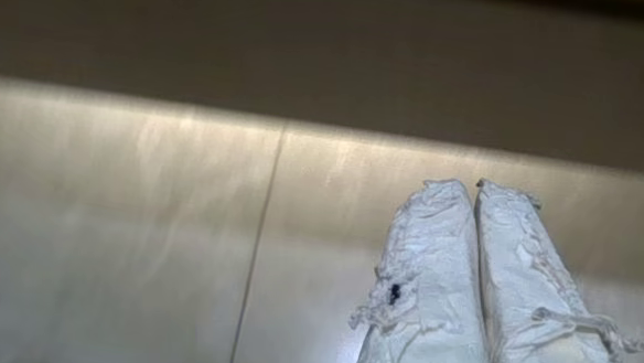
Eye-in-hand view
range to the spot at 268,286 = 88.7 cm
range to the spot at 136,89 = 76.7 cm
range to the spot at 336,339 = 85.2 cm
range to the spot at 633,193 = 89.9 cm
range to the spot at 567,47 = 54.3 cm
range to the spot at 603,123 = 63.3 cm
